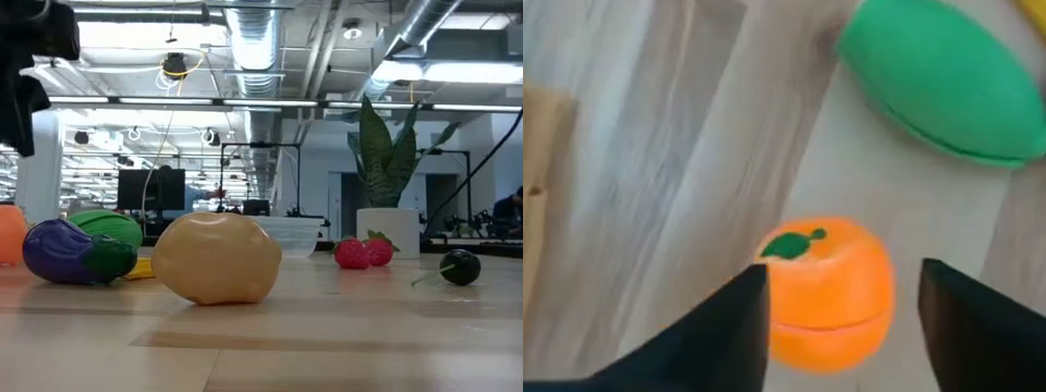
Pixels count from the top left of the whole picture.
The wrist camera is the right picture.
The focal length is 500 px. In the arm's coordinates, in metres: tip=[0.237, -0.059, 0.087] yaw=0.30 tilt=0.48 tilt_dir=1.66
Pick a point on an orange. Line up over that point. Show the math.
Orange: pixel (826, 293)
Where the gripper would land: (811, 275)
Error right in the picture ~ 0.006 m
Error up in the picture ~ -0.006 m
Picture right, in the arm's axes = (cos(yaw), sin(yaw)) = (cos(0.30), sin(0.30)) = (0.955, 0.296)
Picture up, in the arm's axes = (-sin(yaw), cos(yaw)) = (-0.296, 0.955)
Move = error right * picture right + error up * picture up = 0.006 * (0.955, 0.296) + (-0.006) * (-0.296, 0.955) = (0.008, -0.004) m
New position = tip + move = (0.237, -0.059) + (0.008, -0.004) = (0.245, -0.063) m
Distance to move = sqrt(0.008**2 + (-0.004)**2) = 0.009 m
Lined up before moving (within 0.02 m)? 0.009 < 0.02, so yes
